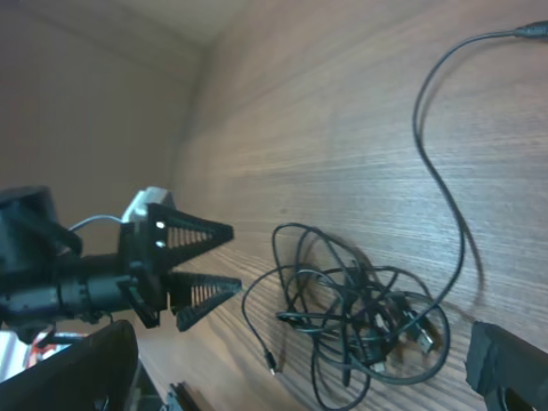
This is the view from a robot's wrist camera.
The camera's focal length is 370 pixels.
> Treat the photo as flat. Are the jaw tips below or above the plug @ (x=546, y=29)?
below
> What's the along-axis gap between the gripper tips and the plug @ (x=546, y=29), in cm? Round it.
20
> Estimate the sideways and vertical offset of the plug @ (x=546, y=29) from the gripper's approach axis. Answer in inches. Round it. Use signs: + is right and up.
(+6, +3)
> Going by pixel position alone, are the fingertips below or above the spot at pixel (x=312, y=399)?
above
